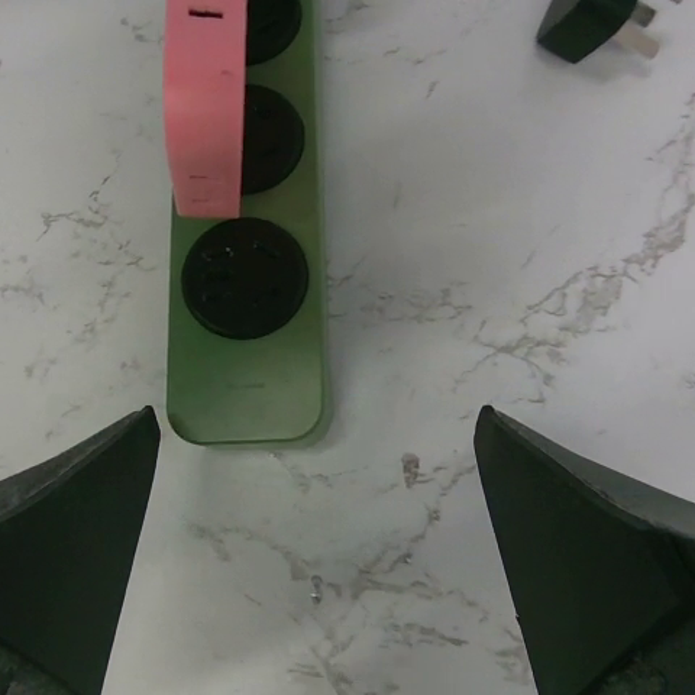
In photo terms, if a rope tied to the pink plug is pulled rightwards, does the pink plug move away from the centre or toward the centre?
toward the centre
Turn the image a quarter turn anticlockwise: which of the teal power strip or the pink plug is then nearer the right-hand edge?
the teal power strip
